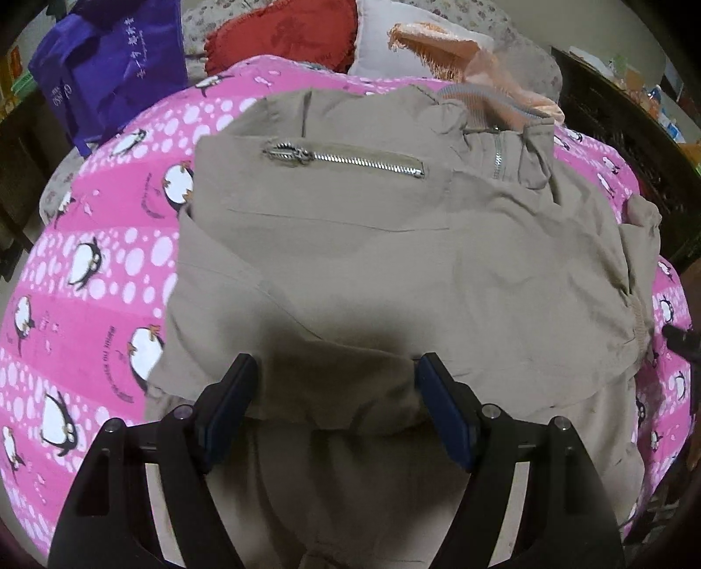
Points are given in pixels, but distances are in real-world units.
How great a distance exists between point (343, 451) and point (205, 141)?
208 mm

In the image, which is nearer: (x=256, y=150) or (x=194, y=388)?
(x=194, y=388)

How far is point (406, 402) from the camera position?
0.117m

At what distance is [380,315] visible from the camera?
5.43 inches

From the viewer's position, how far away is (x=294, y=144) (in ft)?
0.507

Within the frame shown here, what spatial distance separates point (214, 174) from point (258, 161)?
2.9 cm

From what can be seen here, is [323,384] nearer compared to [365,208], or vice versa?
[323,384]

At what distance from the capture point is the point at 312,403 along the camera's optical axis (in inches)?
4.78

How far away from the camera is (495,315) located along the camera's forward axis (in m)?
0.143

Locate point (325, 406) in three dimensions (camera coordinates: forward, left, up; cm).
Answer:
(12.1, 0.5, -5.8)

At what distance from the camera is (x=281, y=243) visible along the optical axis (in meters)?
0.145

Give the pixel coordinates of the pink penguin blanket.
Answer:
(101, 262)

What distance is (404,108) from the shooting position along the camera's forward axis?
0.600ft

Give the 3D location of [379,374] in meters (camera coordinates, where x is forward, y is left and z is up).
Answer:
(0.122, -0.020, -0.042)

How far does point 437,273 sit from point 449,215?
0.046 metres

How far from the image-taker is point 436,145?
171 mm

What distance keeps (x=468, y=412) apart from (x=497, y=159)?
197 millimetres

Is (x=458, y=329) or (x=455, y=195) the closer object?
(x=458, y=329)

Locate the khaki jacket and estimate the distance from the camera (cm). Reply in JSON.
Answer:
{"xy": [394, 244], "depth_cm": 15.3}
